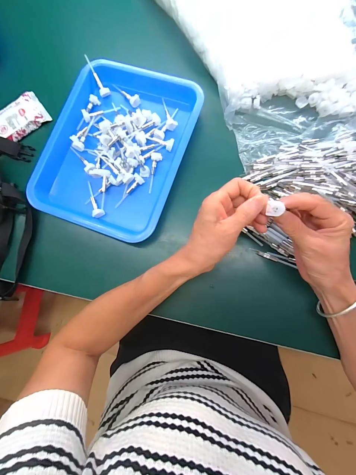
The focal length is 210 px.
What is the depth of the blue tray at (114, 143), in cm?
35.4
